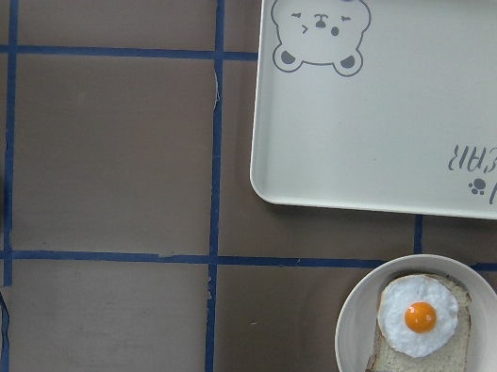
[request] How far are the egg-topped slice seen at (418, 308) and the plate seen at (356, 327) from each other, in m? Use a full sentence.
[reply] A string stretched from the egg-topped slice seen at (418, 308) to the plate seen at (356, 327) would measure 0.070 meters.
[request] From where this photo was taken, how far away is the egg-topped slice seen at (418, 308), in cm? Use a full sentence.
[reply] In this image, the depth of the egg-topped slice seen at (418, 308) is roughly 48.3 centimeters.
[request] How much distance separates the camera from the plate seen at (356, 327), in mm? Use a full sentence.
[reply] From the lens, the plate seen at (356, 327) is about 506 millimeters away.
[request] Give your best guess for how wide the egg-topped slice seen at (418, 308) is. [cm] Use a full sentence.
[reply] Measured across, the egg-topped slice seen at (418, 308) comes to 9.2 centimeters.
